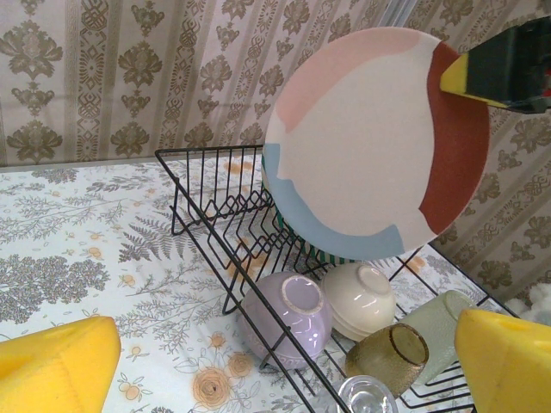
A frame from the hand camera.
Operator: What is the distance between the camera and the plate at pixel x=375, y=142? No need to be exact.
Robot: ~368 millimetres
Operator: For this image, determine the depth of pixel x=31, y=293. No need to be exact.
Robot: ~355 millimetres
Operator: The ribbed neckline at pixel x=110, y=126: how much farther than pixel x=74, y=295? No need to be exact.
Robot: ribbed neckline not visible
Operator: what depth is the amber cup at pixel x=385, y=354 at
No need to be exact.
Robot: ~359 millimetres
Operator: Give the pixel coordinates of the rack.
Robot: x=230, y=224
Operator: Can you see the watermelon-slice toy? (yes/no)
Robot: no
